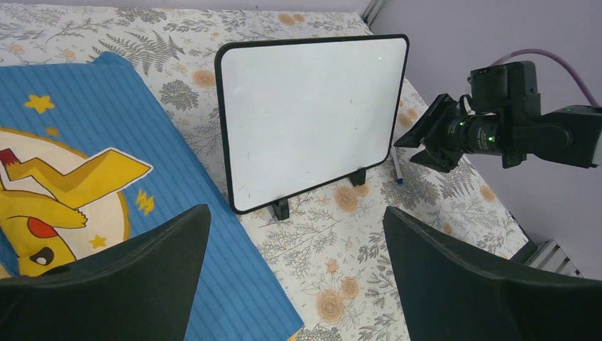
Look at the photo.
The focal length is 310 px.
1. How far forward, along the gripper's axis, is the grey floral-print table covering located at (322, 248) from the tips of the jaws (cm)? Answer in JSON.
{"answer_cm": 12.2}
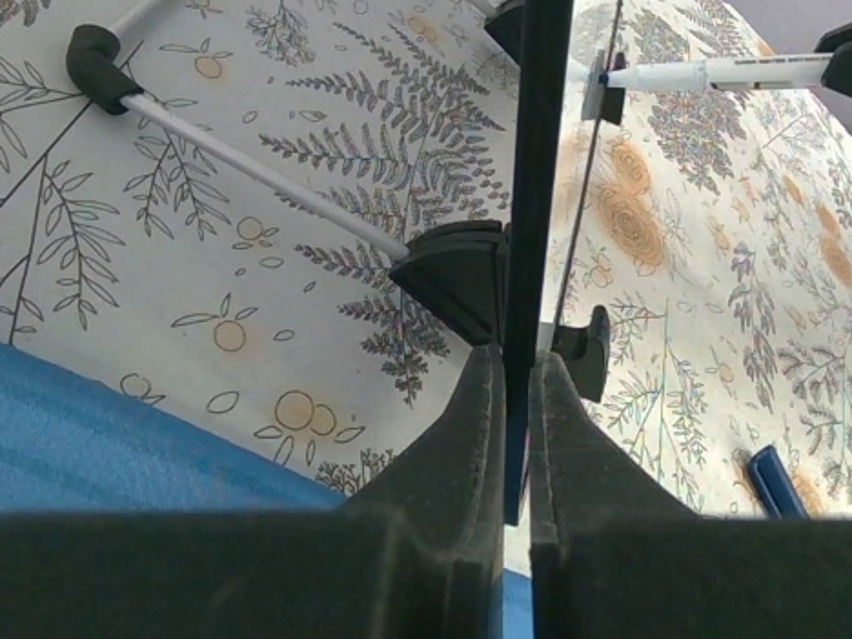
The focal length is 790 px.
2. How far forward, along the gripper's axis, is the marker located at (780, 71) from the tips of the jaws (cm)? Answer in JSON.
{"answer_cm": 12.0}
